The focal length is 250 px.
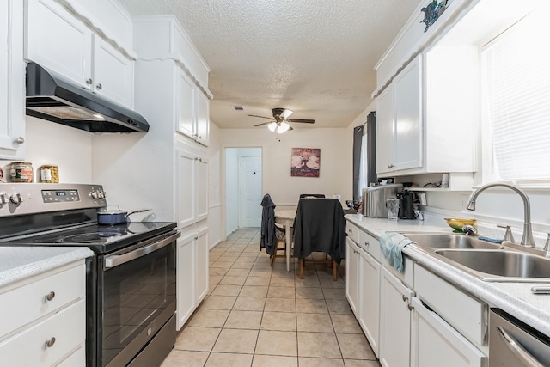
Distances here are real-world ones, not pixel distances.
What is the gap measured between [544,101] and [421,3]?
995 mm

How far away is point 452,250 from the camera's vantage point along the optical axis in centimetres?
121

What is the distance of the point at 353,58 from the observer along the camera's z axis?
2459mm

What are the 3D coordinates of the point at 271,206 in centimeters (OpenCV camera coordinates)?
(-6, 33, 363)

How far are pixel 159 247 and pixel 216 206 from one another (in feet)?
11.3

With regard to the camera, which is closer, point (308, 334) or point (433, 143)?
point (433, 143)

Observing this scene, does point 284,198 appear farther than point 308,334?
Yes

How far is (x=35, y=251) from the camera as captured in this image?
1064mm

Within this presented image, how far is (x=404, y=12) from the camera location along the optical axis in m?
1.80

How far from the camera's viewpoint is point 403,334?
1.26 metres

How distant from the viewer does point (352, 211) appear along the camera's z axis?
3508 millimetres

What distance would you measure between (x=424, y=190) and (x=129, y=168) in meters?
2.31

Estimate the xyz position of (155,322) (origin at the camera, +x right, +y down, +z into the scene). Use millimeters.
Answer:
(-746, 873, 1580)

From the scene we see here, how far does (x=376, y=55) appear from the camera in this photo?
2.39 metres

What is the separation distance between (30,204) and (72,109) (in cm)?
55

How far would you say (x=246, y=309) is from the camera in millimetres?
2426

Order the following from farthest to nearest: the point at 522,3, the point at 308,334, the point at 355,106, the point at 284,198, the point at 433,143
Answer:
1. the point at 284,198
2. the point at 355,106
3. the point at 308,334
4. the point at 433,143
5. the point at 522,3

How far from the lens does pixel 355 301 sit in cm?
216

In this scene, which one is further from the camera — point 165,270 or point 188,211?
point 188,211

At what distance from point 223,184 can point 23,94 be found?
13.6ft

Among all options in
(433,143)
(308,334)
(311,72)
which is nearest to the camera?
(433,143)

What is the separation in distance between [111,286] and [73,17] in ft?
4.75

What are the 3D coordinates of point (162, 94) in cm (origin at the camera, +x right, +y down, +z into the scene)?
(-83, -66, 187)
